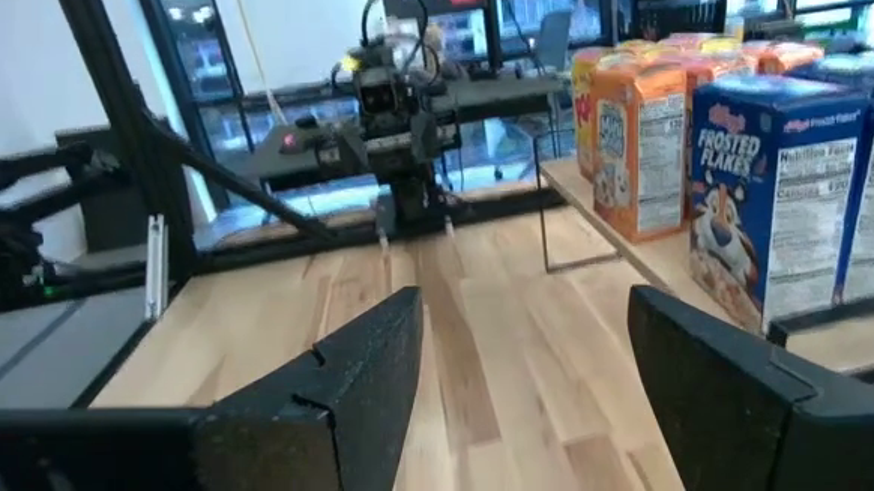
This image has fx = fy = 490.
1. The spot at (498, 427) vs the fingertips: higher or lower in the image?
lower
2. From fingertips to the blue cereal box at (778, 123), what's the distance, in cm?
16.3 cm
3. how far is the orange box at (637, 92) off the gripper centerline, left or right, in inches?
right by 3.5 in
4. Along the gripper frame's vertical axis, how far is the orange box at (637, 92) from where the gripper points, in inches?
up by 0.9 in
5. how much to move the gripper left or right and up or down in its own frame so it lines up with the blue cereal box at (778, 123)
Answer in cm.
right by 11.5 cm; up by 2.2 cm
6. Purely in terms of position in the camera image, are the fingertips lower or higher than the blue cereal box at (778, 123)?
lower
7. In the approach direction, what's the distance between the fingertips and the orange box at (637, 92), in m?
0.234 m
